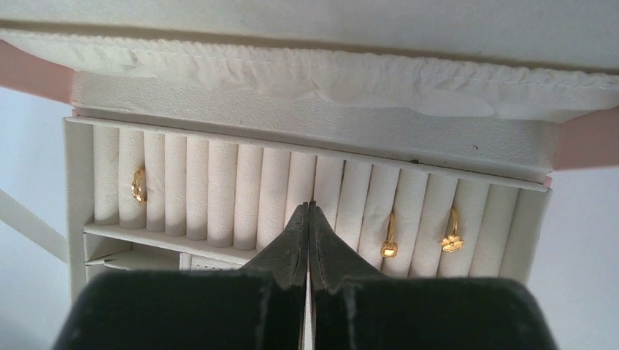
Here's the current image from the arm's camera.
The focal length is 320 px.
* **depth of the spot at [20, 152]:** 266 millimetres
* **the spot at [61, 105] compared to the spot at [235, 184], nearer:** the spot at [235, 184]
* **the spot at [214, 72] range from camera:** 100 millimetres
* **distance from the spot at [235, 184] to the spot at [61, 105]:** 194 millimetres
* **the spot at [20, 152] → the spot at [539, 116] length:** 365 millimetres
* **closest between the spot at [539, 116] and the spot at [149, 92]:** the spot at [539, 116]
